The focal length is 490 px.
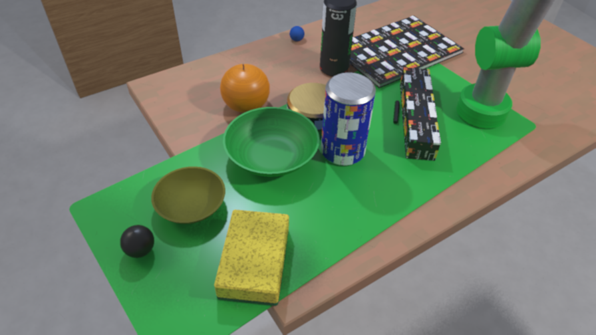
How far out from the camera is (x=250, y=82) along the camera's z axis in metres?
0.735

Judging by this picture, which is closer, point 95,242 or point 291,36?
point 95,242

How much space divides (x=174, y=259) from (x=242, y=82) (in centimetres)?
28.6

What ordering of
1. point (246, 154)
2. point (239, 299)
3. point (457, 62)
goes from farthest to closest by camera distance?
point (457, 62) > point (246, 154) > point (239, 299)

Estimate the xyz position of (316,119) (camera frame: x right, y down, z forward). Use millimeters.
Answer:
(29, -73, 734)

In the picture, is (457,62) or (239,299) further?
(457,62)

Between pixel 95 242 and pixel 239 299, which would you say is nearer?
pixel 239 299

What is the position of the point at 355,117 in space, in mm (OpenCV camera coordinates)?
(75, -65, 637)

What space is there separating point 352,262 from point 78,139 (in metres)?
1.752

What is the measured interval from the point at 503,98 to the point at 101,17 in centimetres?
178.3

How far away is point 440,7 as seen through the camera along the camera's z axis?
103.0cm

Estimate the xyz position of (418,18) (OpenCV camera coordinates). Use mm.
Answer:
(242, -298, 976)

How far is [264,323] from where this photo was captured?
4.922 ft

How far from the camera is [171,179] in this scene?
66.0cm

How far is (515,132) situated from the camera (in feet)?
2.510

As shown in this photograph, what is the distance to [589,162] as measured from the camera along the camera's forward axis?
2004 mm

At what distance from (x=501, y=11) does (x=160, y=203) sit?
2.669ft

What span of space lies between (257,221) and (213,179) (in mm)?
102

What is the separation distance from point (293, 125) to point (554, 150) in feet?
1.312

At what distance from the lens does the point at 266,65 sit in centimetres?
87.6

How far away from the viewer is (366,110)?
63.6cm

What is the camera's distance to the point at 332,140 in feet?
2.218

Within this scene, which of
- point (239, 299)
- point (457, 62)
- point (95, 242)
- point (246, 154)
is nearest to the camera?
point (239, 299)
